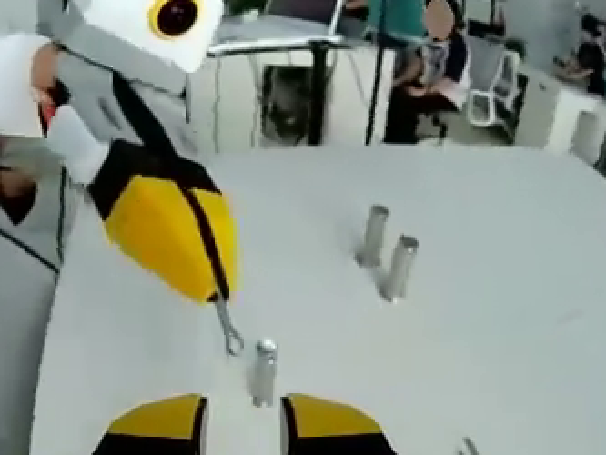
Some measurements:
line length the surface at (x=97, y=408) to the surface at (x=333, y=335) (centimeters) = 19.8
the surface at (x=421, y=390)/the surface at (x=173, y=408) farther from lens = surface at (x=421, y=390)
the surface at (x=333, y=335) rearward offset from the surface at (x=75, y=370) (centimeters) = 7.1
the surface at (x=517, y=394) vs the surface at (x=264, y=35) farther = surface at (x=264, y=35)
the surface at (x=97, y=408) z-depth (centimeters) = 22.7
